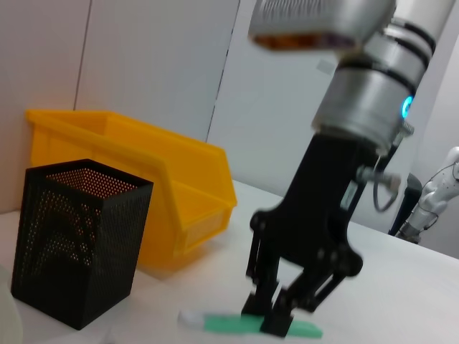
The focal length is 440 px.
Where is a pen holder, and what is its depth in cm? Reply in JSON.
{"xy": [79, 244], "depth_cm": 32.7}
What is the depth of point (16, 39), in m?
0.449
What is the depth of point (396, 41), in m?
0.289
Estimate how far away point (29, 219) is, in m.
0.337
